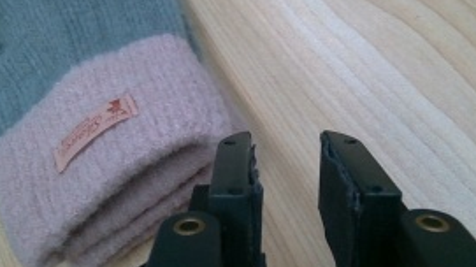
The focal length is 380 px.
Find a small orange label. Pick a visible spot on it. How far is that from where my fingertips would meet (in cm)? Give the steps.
Where the fingertips would meet: at (284, 159), depth ≈ 11.2 cm
Small orange label: at (118, 109), depth ≈ 12.8 cm
Ahead = object depth - fingertip depth = 12.8 - 11.2 = 1.6 cm
Right of the fingertips ≈ -5.4 cm
Down from the fingertips ≈ -1.6 cm
Straight-line distance = √(ahead² + right² + down²) = √(1.6² + (-5.4)² + (-1.6)²) = 5.9 cm
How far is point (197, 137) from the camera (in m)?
0.124
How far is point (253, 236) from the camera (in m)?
0.078
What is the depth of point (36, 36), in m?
0.170
